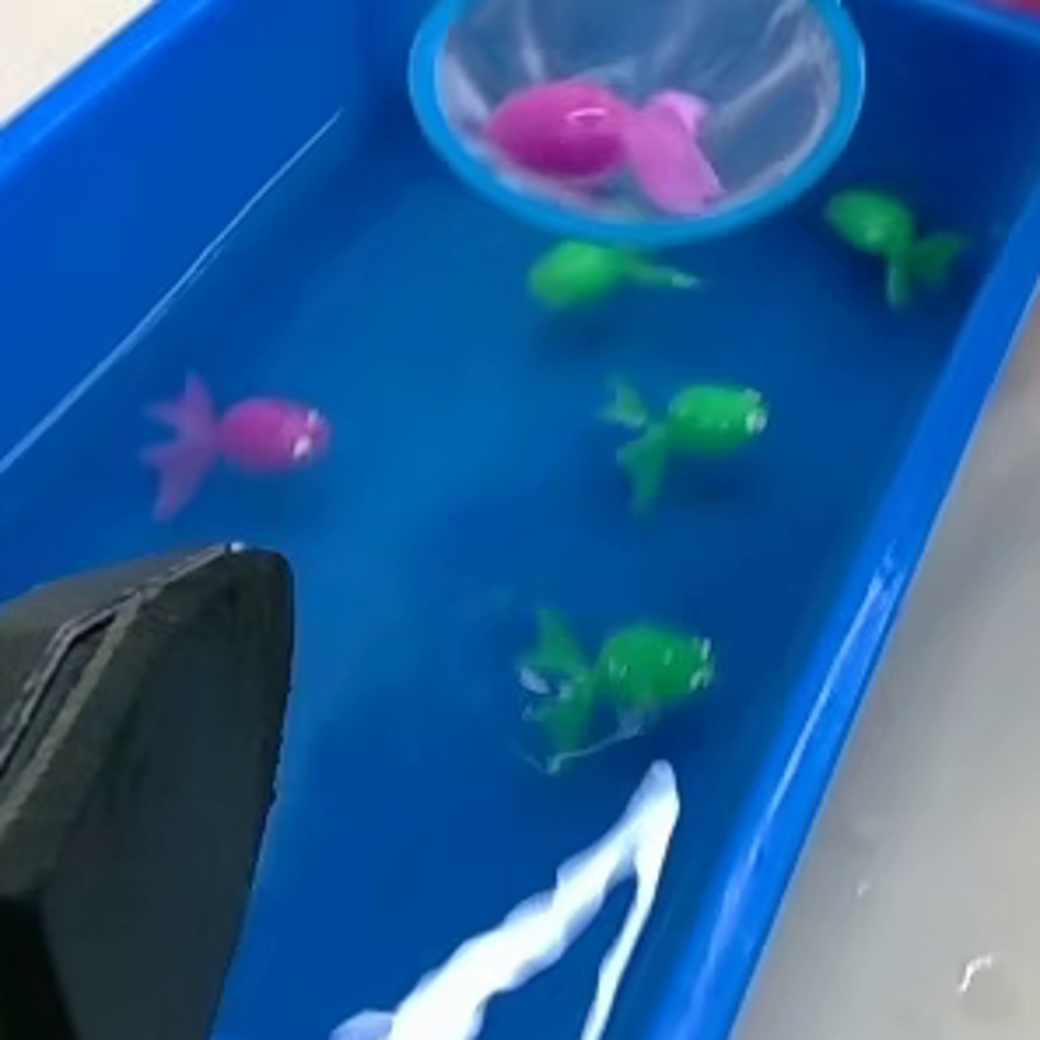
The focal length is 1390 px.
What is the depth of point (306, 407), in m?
0.313
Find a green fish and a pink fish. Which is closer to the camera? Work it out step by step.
Green fish: pixel (877, 225), depth ≈ 34.8 cm
Pink fish: pixel (271, 435), depth ≈ 30.2 cm
Comparison: 30.2 < 34.8
Answer: pink fish
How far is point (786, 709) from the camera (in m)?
0.219
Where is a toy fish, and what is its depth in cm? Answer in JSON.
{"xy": [653, 667], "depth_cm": 27.5}
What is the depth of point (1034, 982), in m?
0.280
